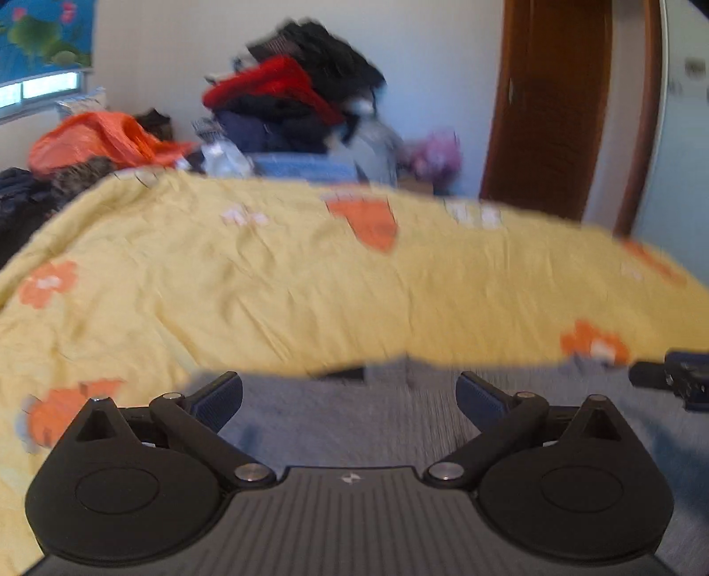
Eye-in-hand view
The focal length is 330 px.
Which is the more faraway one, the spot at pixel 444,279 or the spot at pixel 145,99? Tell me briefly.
Probably the spot at pixel 145,99.
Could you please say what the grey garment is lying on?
A yellow cover with orange flowers
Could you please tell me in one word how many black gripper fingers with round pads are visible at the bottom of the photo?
Two
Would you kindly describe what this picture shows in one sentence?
A black two-fingered gripper is in front of a grey garment lying on a yellow cover with orange flowers, with piles of clothes and a brown door in the blurry background.
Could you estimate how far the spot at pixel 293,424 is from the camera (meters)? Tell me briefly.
0.168 m from the camera.
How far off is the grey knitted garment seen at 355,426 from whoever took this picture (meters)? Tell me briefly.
About 0.171 m from the camera.
